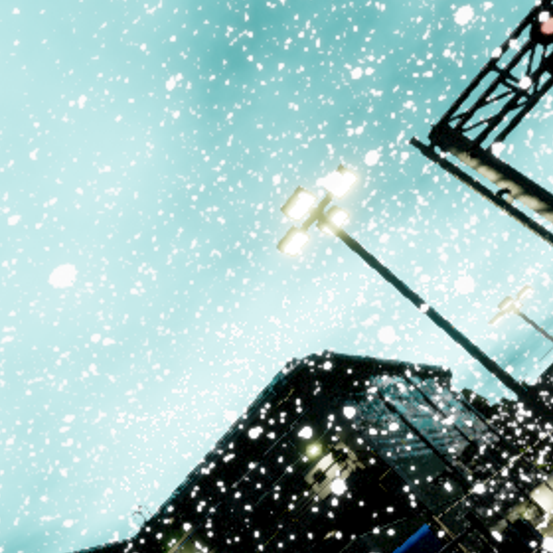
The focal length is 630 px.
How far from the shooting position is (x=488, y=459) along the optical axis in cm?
4451

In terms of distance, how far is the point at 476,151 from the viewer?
1468cm

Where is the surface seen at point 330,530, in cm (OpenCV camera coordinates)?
(256, 1313, 3232)

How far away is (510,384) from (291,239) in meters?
5.83

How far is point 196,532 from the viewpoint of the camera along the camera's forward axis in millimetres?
36347

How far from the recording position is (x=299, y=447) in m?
34.0

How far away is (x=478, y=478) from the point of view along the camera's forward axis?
39815 mm

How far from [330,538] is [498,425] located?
140ft

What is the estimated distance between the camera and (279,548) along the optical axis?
29931 mm

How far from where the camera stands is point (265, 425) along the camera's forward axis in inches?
1383

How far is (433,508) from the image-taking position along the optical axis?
30543mm

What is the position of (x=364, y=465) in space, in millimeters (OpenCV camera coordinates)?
(4073, 9498, 31856)

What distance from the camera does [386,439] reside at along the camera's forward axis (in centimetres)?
3479

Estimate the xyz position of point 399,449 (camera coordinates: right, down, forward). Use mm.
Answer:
(6271, 9462, 34948)

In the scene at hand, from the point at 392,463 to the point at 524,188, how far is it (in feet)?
68.6
